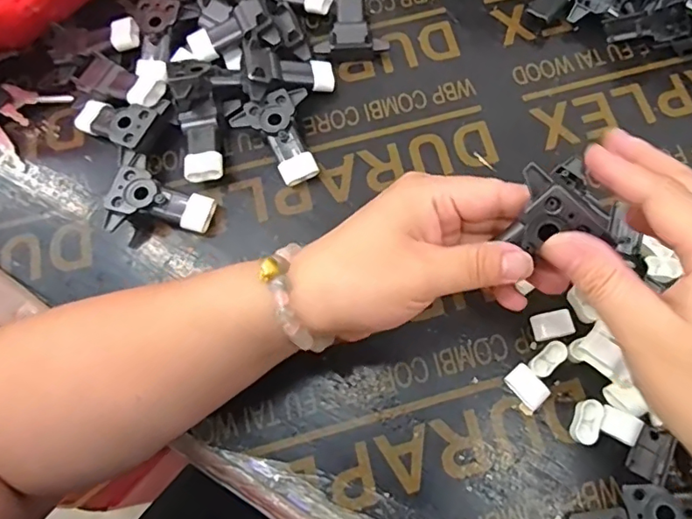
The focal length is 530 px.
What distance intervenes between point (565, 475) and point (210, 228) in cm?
28.8

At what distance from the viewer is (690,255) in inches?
7.62

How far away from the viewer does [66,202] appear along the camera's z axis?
16.36 inches

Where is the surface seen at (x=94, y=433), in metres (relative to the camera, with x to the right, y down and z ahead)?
(-0.133, 0.093, 0.308)

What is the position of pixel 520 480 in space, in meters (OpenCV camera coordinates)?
(0.107, 0.134, 0.316)

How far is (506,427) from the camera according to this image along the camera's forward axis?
0.327 m

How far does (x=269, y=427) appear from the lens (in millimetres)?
348

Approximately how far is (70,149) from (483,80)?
0.322 metres

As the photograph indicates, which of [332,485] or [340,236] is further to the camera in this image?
[332,485]

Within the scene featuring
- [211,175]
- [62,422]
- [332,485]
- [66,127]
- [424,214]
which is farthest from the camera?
[66,127]

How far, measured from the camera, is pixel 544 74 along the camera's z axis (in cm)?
39.5

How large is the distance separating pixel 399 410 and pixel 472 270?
127 mm

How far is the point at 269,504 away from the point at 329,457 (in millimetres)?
44

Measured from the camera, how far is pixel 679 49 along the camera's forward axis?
0.374m

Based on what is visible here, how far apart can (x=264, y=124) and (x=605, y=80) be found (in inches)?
10.41

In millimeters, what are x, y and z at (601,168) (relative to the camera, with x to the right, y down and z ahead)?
(121, -43, 235)

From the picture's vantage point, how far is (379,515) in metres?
0.323

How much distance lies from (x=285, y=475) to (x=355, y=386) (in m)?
0.067

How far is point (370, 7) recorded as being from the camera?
435 millimetres

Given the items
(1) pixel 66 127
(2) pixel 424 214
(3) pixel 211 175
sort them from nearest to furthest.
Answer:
(2) pixel 424 214, (3) pixel 211 175, (1) pixel 66 127

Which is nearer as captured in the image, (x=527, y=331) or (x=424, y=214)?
(x=424, y=214)

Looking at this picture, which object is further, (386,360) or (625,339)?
(386,360)

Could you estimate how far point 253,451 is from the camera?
0.346m
